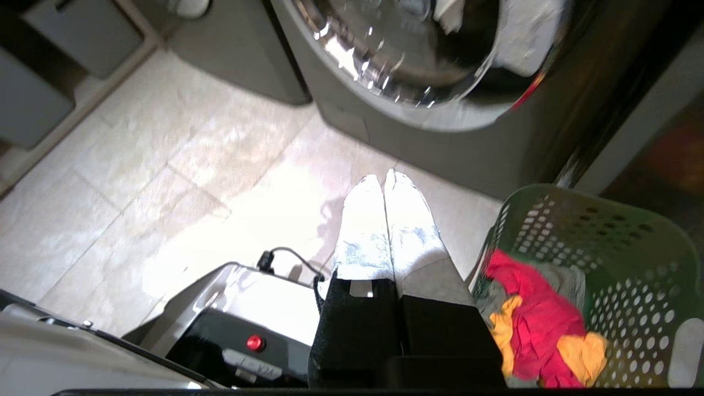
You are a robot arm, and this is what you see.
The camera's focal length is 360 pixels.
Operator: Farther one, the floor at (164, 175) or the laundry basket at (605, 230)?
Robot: floor
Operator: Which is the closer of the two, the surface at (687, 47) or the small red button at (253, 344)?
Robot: surface at (687, 47)
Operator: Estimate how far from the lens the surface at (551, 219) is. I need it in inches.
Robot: 26.3
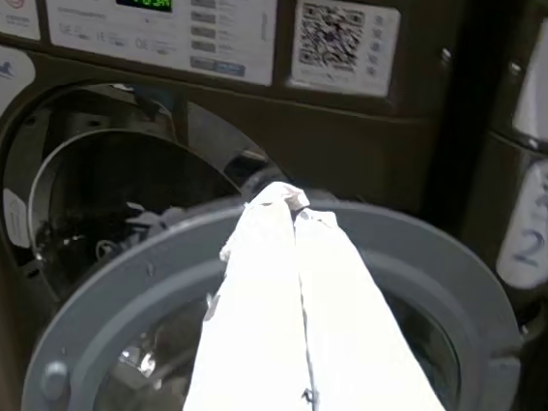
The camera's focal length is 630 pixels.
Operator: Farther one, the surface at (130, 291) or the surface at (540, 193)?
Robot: surface at (540, 193)
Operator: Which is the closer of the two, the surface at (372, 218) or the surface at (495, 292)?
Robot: surface at (372, 218)
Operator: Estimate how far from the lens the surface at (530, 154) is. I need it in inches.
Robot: 24.2
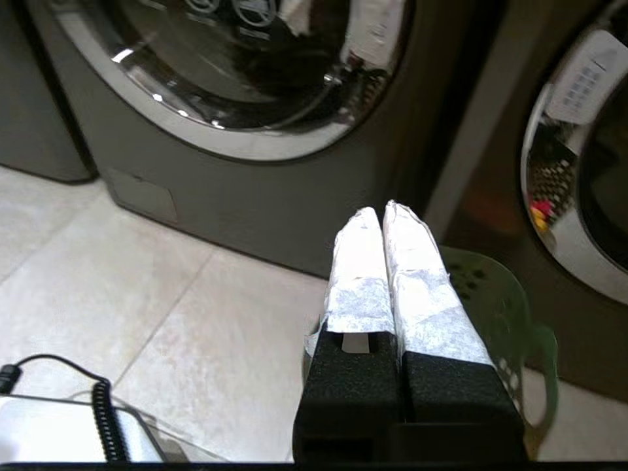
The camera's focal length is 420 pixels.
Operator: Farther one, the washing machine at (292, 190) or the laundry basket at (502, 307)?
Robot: washing machine
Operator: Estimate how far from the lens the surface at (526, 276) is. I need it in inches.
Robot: 26.2
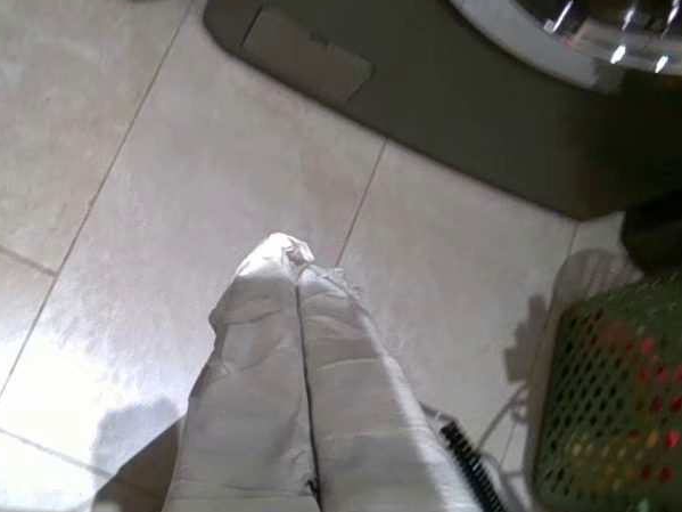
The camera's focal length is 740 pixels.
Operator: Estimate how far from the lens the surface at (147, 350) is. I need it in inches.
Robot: 37.9
